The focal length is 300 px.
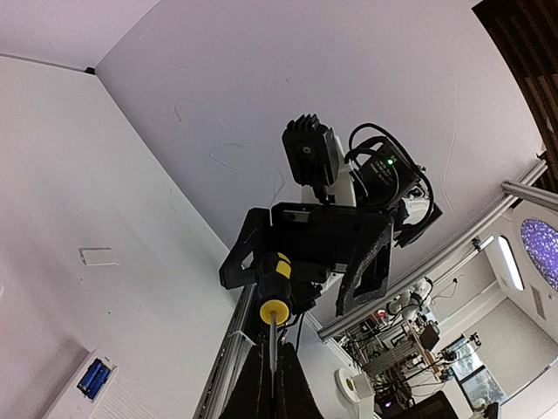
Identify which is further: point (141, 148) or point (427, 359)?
point (427, 359)

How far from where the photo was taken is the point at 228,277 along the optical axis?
21.4cm

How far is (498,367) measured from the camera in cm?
344.8

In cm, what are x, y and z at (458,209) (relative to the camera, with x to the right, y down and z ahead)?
(52.5, 1.4, 72.1)

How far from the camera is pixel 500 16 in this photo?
1573 millimetres

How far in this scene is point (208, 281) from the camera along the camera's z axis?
0.584 m

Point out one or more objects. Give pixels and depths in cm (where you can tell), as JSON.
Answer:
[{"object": "batteries", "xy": [93, 377], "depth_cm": 23.1}, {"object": "black-and-yellow screwdriver", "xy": [274, 287]}]

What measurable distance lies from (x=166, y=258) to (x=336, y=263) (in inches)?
14.10

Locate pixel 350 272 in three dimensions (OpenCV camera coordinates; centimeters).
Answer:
(5.1, 4.3, 18.0)

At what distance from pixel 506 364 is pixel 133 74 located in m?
5.909

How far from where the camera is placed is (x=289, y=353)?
8.2 cm

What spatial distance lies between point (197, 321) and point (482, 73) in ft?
3.015

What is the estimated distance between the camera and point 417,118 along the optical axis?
26.81 inches

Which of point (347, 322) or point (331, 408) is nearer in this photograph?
point (331, 408)

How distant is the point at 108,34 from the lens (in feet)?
2.106

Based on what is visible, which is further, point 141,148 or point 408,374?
point 408,374

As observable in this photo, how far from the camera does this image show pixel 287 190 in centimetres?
76.1

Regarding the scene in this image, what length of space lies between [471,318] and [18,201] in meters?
6.380
